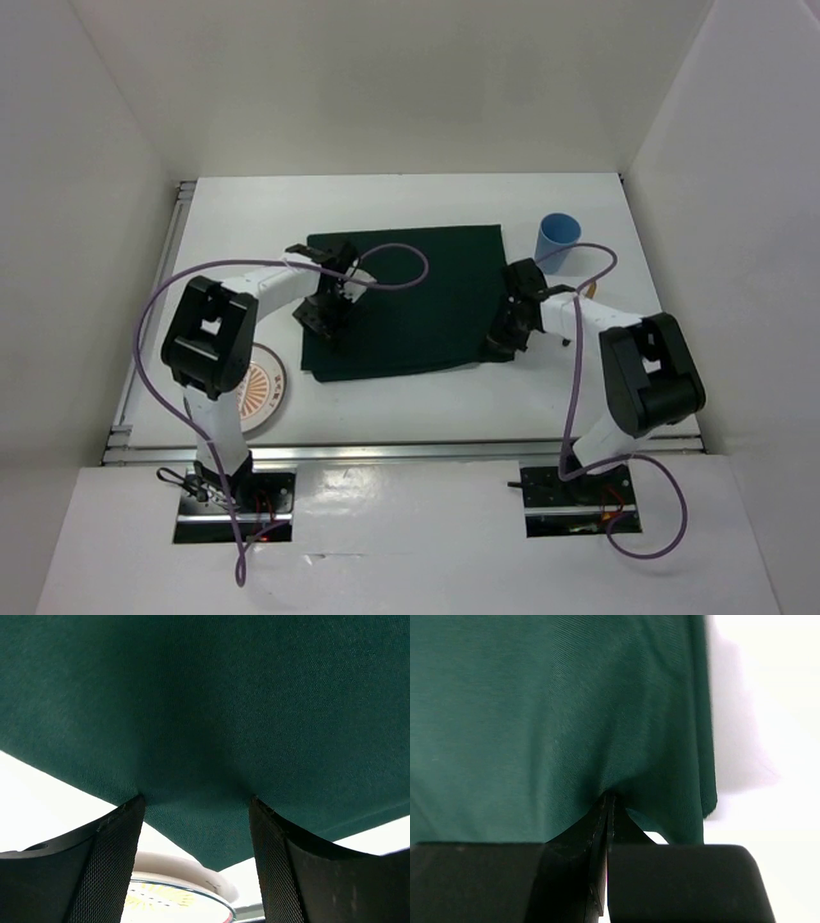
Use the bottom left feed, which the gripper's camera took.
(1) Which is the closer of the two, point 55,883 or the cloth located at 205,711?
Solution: point 55,883
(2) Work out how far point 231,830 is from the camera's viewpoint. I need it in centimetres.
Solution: 16.8 centimetres
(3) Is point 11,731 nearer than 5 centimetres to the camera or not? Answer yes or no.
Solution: no
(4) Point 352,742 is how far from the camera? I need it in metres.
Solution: 0.120 metres
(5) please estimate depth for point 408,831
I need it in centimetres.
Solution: 17.2 centimetres
